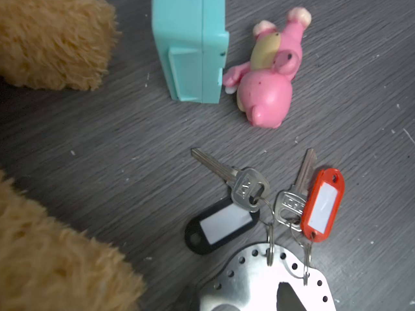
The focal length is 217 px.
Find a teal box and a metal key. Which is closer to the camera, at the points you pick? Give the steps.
Teal box: at (189, 45), depth ≈ 8.7 cm
Metal key: at (290, 203), depth ≈ 14.4 cm
Depths: 8.7 < 14.4
Answer: teal box
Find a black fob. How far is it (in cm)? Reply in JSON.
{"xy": [221, 224], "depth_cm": 13.2}
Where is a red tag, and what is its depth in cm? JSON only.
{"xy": [322, 203], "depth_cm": 14.5}
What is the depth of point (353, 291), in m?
0.146
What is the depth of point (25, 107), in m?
0.120
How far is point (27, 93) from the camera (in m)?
0.121
